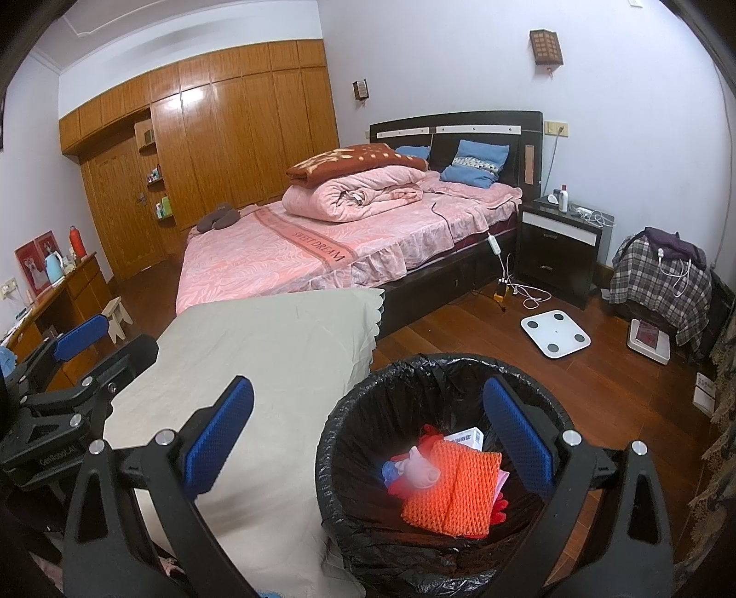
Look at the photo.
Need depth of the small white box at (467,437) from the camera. Roughly 41.8 centimetres
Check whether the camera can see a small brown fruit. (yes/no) No
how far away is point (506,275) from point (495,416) Roughly 156.5 centimetres
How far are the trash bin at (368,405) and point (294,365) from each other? Roughly 17.9 centimetres
